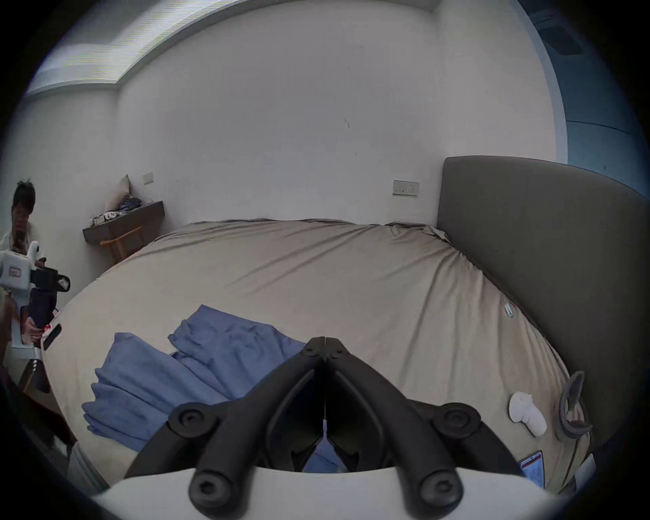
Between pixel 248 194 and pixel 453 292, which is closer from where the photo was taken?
pixel 453 292

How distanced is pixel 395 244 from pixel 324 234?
378mm

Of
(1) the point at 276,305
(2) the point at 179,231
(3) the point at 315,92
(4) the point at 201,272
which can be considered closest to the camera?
(1) the point at 276,305

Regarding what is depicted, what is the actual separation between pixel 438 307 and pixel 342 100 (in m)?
1.215

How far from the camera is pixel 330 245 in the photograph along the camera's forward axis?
0.895 metres

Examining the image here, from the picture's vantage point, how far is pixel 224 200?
49.95 inches

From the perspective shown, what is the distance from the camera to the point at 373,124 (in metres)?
0.968

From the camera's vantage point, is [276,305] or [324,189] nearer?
[276,305]

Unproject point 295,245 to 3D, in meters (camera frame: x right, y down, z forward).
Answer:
(-0.139, -0.072, 0.901)

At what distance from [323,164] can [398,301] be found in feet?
3.144

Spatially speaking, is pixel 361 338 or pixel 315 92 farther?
pixel 315 92

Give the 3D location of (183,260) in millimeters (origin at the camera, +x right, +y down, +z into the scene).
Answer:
(-670, 0, 756)

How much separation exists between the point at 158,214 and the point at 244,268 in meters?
1.400

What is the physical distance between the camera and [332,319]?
47.2 cm

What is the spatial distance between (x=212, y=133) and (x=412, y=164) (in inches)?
55.23

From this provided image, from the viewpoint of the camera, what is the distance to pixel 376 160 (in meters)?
1.075

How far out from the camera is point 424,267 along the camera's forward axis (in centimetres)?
70.3

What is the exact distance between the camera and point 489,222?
61.6 centimetres

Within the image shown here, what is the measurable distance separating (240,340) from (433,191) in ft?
4.387

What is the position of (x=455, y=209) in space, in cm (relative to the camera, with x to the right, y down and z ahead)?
(74.0, -29.1, 90.6)

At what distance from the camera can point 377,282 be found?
620 mm

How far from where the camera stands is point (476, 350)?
13.15 inches

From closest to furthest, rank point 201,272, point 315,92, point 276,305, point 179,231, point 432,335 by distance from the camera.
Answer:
point 432,335 < point 276,305 < point 201,272 < point 315,92 < point 179,231
